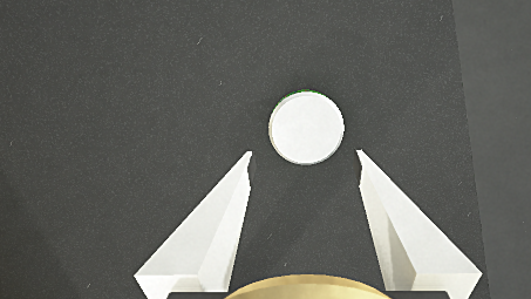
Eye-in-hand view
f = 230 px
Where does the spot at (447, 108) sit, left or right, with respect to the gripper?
right

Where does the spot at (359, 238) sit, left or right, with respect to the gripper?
right

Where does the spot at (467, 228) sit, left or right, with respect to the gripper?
right

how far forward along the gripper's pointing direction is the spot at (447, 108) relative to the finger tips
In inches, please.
5.4

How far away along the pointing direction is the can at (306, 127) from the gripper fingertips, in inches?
3.6

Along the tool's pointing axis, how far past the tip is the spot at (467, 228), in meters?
0.094

